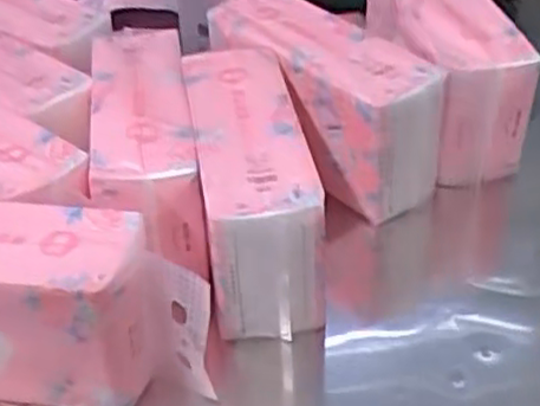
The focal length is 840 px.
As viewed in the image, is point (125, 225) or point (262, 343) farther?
point (262, 343)

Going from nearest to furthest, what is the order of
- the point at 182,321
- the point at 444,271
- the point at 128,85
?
1. the point at 182,321
2. the point at 128,85
3. the point at 444,271

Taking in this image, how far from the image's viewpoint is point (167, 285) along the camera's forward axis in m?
0.565

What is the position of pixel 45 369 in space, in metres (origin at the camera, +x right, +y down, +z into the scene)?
(-0.161, 0.120, 0.586)

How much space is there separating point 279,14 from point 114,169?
0.886 feet

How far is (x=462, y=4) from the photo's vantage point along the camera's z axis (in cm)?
80.9

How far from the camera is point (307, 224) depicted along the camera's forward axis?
58.6 centimetres

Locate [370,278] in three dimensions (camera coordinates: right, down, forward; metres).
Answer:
(0.101, 0.077, 0.850)

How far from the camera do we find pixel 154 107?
70.5 centimetres

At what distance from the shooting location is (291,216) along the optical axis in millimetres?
588

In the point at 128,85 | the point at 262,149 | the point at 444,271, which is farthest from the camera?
the point at 444,271

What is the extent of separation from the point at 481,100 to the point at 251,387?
0.340m

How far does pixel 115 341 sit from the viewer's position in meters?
0.559

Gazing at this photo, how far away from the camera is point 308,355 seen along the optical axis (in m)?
0.707

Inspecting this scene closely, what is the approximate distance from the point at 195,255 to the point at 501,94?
323 mm

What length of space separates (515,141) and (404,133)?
0.408 feet

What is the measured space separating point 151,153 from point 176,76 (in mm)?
116

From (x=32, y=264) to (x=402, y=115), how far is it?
0.363 metres

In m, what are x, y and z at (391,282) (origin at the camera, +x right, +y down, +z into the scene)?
(0.122, 0.080, 0.847)

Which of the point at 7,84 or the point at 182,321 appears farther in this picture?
the point at 7,84

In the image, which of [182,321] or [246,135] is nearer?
[182,321]

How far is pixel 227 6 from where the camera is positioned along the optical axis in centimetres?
84.4

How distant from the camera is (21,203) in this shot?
0.607 m
